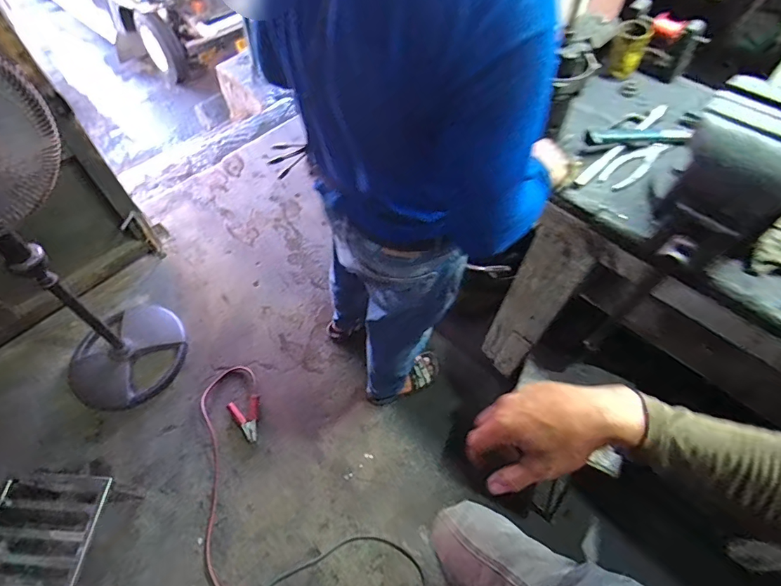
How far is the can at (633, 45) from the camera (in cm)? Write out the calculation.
Endpoints: (641, 18), (614, 78)
Real span ≈ 16.7 cm
Span in the image = √((641 − 614)² + (78 − 18)²) = 66 px
Focal length ≈ 420 px
Distance from the camera = focal length × real span ÷ span in the image = 420 × 16.7 ÷ 66 = 106.3 cm
